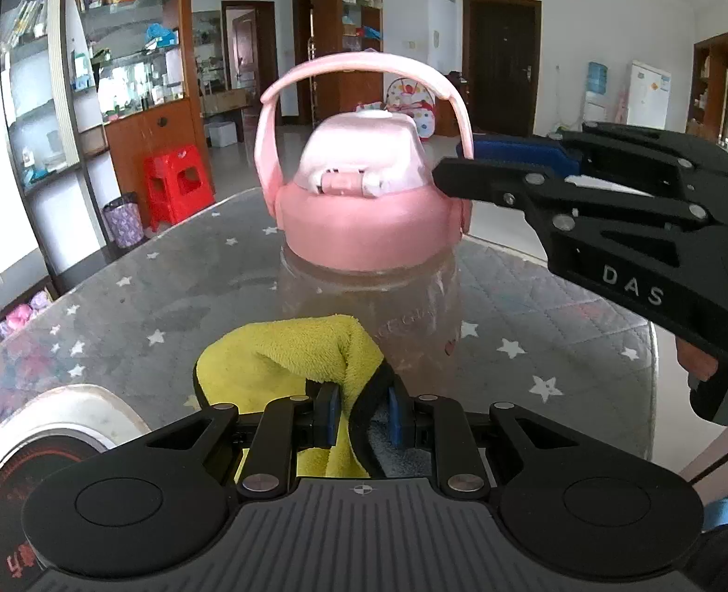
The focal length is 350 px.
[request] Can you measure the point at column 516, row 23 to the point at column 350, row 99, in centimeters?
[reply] roughly 245.6 centimeters
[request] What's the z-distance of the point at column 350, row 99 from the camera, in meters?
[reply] roughly 3.404 meters
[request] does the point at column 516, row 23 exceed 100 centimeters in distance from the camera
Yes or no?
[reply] yes
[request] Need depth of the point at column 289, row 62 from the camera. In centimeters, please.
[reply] roughly 419.3 centimeters
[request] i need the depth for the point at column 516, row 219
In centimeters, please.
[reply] roughly 220.5 centimeters
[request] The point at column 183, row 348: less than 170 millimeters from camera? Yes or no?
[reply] no
